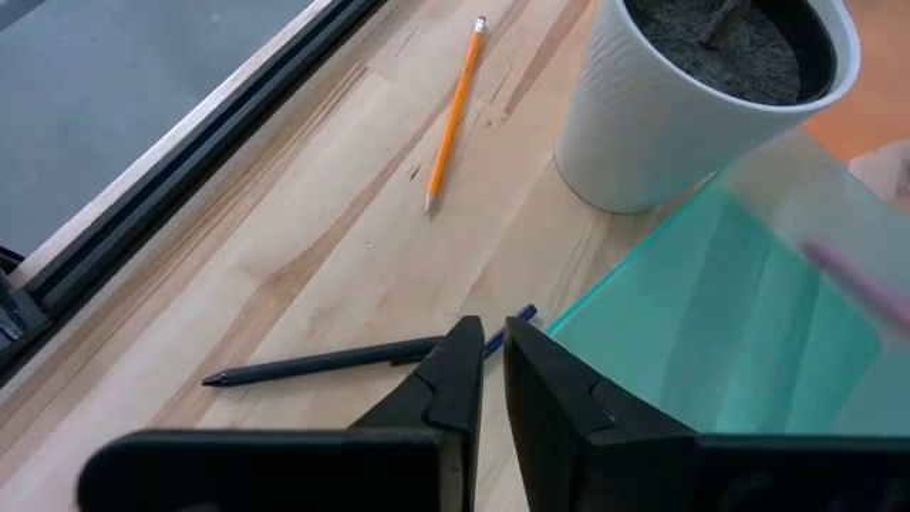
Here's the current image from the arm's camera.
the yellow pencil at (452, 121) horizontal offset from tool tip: Left: 0.6 inches.
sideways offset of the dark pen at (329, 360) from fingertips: Left: 3.3 inches.
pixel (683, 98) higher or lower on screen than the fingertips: Higher.
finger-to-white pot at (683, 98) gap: 6.7 inches.
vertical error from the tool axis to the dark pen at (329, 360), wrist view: Down: 3.5 inches.
